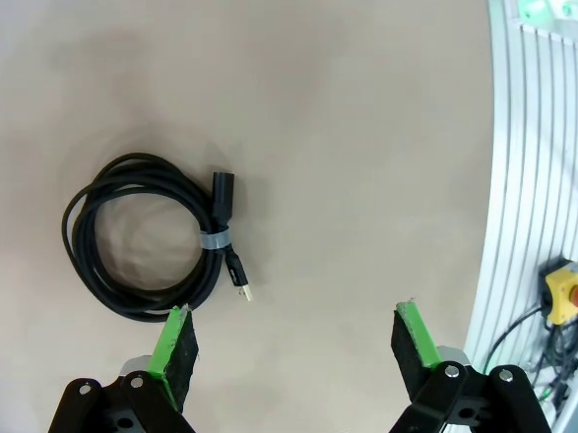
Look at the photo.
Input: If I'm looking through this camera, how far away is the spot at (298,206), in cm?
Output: 25.9
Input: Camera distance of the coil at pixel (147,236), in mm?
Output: 256
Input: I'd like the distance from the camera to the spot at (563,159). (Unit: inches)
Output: 16.7
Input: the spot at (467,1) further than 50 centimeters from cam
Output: No
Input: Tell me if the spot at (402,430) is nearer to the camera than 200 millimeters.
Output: Yes
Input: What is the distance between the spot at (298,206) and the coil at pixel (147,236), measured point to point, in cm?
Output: 11.7
